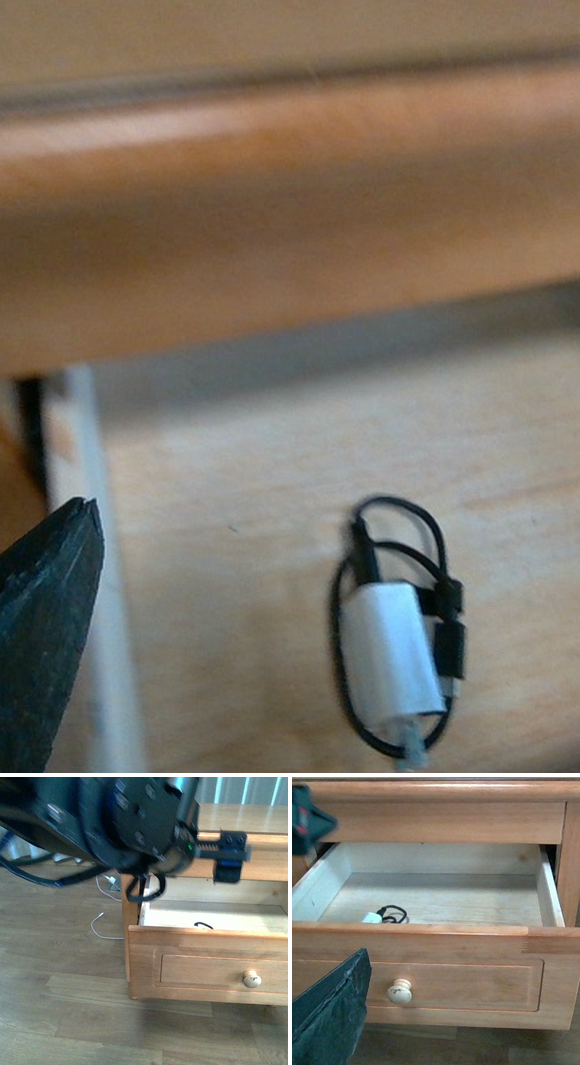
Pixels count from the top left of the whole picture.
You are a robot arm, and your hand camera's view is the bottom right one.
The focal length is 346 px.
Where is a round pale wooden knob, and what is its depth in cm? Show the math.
Location: (400, 991)
Opposite edges: (387, 991), (410, 991)
Apparent span = 410 − 387 = 23 px
Actual span ≈ 2.3 cm
Distance = focal length × actual span / apparent span = 346 × 2.3 / 23 = 34.6 cm
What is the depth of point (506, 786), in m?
0.42
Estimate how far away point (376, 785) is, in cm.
43.3
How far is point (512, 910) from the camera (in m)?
0.52
